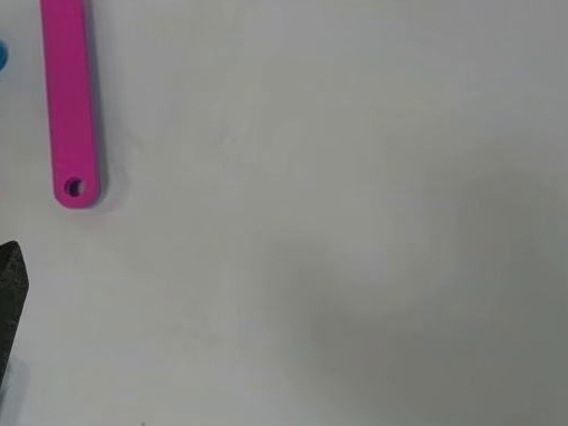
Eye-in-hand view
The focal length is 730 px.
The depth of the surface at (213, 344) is 31 centimetres.
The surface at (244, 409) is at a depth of 30 centimetres.
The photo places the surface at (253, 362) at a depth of 30 centimetres.
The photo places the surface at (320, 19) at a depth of 35 centimetres.
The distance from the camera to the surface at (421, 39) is 35 centimetres.
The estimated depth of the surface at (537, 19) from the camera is 35 centimetres.
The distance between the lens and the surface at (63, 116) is 33 centimetres.
